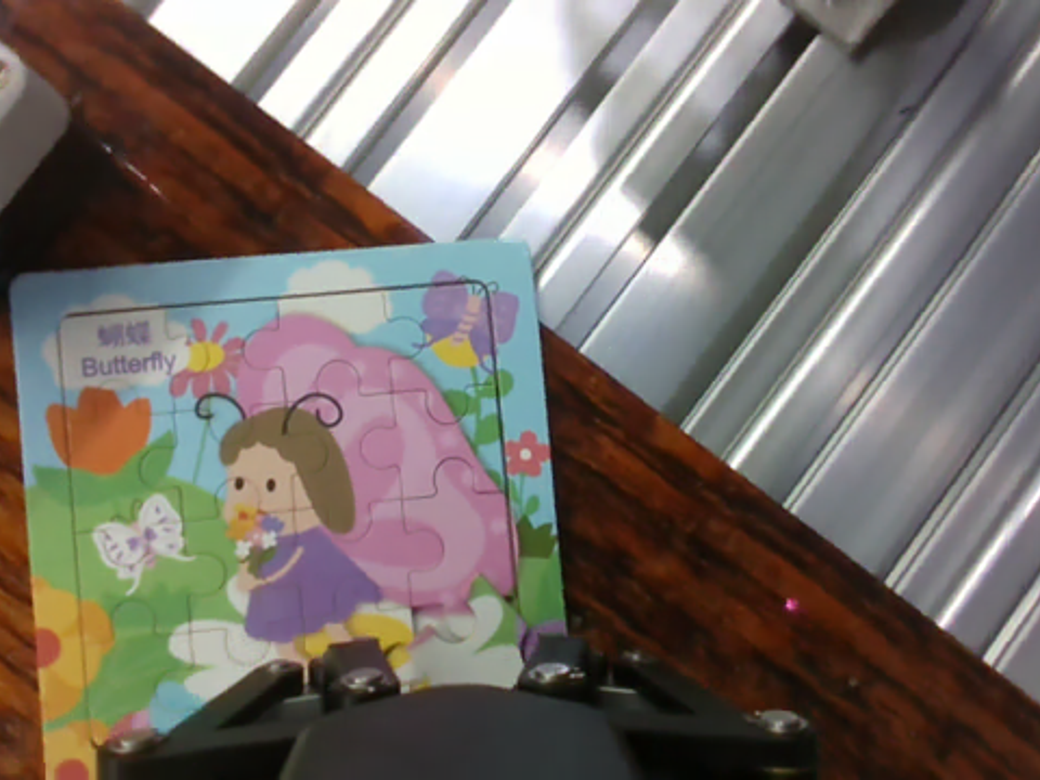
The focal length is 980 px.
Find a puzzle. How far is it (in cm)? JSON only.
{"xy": [289, 458], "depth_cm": 27.8}
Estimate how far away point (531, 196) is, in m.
0.295
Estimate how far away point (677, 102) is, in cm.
30.0
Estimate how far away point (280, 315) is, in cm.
28.0
